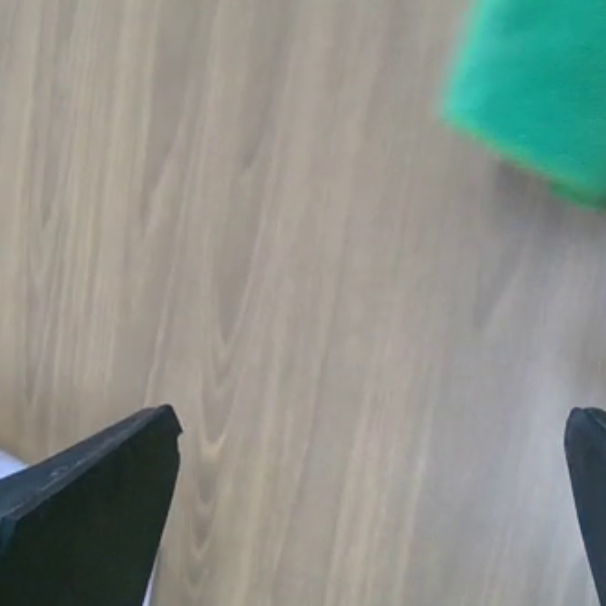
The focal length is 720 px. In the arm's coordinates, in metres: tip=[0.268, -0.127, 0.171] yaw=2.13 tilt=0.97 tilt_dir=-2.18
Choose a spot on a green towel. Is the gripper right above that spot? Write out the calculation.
Green towel: pixel (566, 57)
Where the gripper would land: (584, 371)
Offset right in the picture ≈ 0.009 m (measured parallel to the ground, though from here the point appears left of the landing spot)
Offset up in the picture ≈ 0.107 m
Picture right, in the arm's axes = (cos(yaw), sin(yaw)) = (cos(2.13), sin(2.13)) = (-0.531, 0.848)
Picture up, in the arm's axes = (-sin(yaw), cos(yaw)) = (-0.848, -0.531)
Move = offset right · picture right + offset up · picture up = 0.009 · (-0.531, 0.848) + 0.107 · (-0.848, -0.531) = (-0.096, -0.049) m
New position = tip + move = (0.268, -0.127) + (-0.096, -0.049) = (0.172, -0.176) m
Distance to move = √((-0.096)² + (-0.049)²) = 0.108 m
Lined up (within 0.02 m)? 0.108 ≥ 0.02, so no
